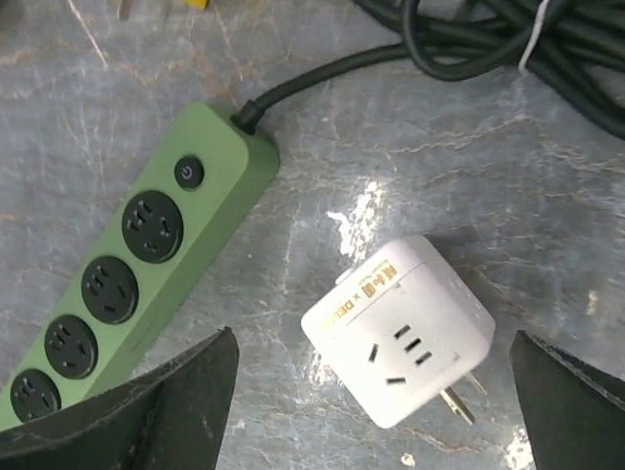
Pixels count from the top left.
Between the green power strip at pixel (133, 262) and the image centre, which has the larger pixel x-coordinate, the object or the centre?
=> the centre
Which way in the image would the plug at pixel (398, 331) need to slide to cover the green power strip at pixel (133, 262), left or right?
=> left
